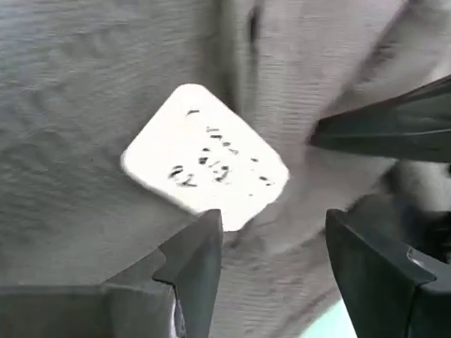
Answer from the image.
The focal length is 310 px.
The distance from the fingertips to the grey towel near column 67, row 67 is 9.1cm.
